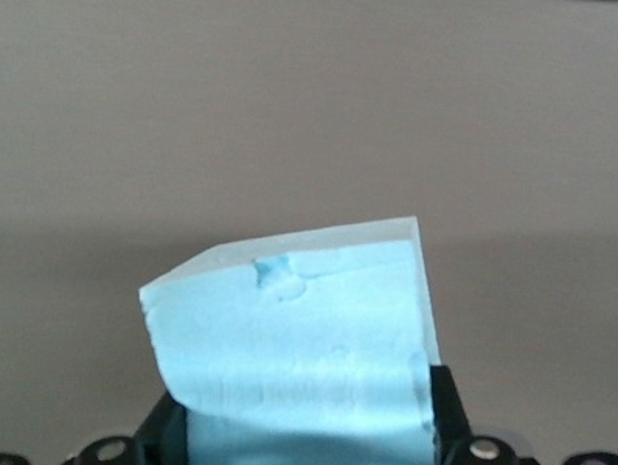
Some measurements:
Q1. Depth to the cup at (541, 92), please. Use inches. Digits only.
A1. not in view

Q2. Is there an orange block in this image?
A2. no

